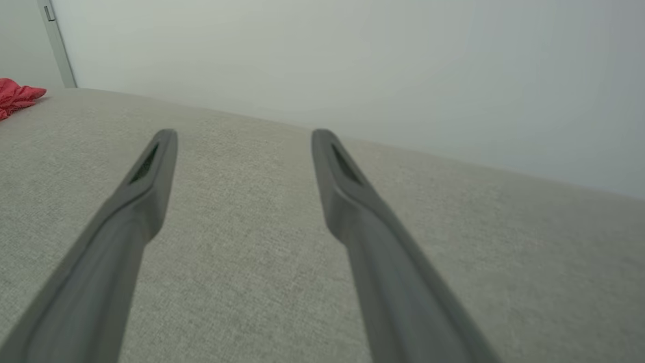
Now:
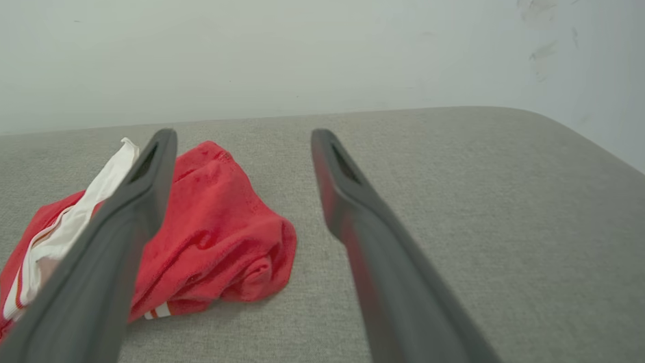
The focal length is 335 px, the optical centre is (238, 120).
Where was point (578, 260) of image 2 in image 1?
out of view
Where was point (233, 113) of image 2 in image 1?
[419, 137]
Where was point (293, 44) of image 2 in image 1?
[556, 65]
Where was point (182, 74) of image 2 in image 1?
[364, 72]
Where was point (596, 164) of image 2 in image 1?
out of view
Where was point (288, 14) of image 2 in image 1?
[566, 17]
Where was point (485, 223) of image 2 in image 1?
out of view
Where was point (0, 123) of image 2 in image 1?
[146, 80]
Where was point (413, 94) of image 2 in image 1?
out of view
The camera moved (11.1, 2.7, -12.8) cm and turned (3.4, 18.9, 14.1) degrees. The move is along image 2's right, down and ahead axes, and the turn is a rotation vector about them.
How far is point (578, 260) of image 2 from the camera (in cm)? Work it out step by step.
In image 1: out of view, so can't triangulate
Depth by eye ≈ 22.7 cm
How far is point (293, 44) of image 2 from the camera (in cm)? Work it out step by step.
In image 1: (556, 65)
Lens distortion: too large to triangulate
Depth by eye ≈ 62.1 cm
